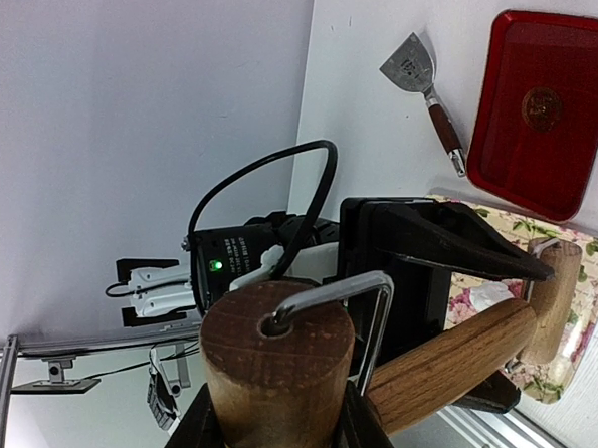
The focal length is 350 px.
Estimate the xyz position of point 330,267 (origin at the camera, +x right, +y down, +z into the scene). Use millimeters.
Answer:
(19, 27, 212)

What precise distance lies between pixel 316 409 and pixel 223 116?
75.0 cm

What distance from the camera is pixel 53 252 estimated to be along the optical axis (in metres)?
0.642

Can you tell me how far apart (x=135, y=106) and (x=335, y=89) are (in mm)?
418

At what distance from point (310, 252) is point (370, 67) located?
49.2cm

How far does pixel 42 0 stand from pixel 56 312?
709 mm

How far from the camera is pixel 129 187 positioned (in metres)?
0.687

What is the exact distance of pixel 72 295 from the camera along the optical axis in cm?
69.5

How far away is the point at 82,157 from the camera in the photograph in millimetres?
613

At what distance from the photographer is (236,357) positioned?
0.062 metres

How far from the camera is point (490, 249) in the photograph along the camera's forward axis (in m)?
0.143

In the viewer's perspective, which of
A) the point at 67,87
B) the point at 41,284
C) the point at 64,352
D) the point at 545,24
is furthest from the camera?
the point at 64,352

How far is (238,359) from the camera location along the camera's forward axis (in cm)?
6.1

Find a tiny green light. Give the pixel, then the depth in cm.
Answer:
(217, 266), 21.3 cm

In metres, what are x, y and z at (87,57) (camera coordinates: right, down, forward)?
(-0.417, -0.333, 0.546)

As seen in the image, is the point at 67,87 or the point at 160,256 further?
the point at 160,256

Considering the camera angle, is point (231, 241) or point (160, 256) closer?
point (231, 241)

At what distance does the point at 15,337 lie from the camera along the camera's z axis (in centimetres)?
63.6
